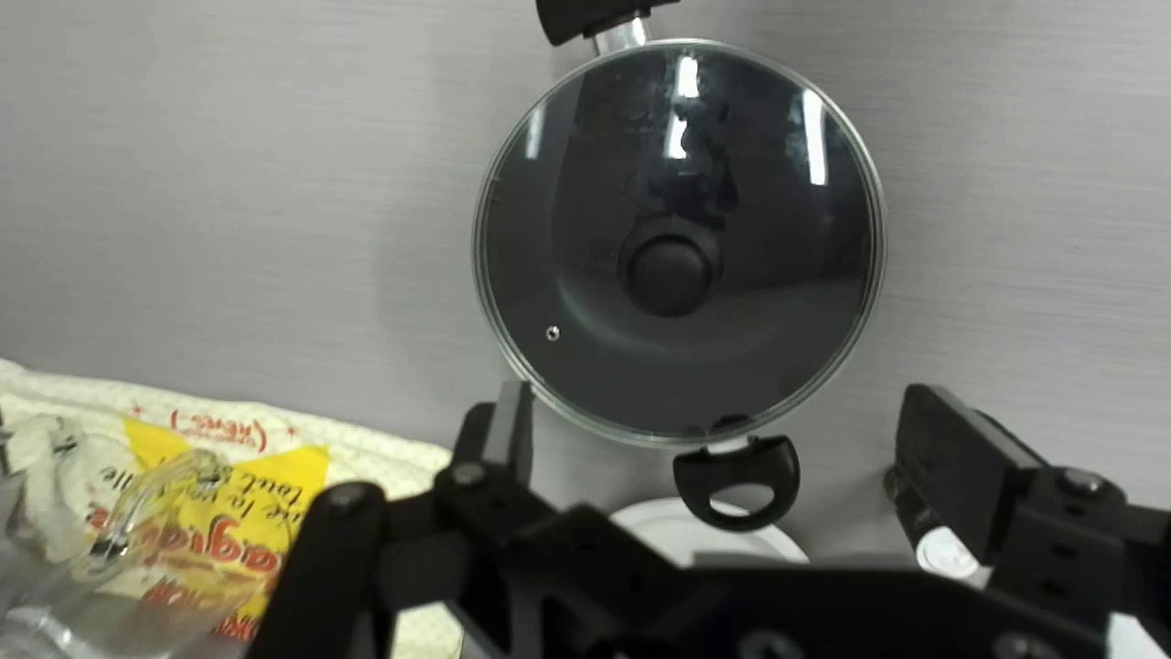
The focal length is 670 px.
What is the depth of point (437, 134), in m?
0.53
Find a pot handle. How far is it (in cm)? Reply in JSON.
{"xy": [757, 465], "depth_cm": 43.8}
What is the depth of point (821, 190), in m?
0.40
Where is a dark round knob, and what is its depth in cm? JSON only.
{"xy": [669, 266], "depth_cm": 37.2}
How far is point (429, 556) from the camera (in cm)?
11.1
